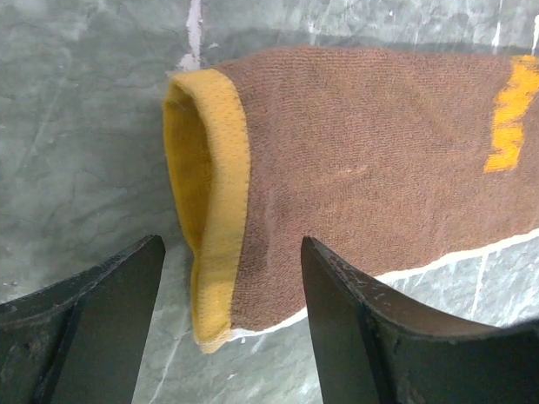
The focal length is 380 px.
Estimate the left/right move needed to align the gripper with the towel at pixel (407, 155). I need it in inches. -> Best guess: 3.5 in to the right.
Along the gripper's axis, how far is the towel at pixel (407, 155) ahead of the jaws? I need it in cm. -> 5.9 cm in the pointing direction.
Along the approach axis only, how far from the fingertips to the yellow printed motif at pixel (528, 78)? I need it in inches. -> Around 4.6 in forward.
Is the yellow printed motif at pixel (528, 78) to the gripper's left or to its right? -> Looks like right.
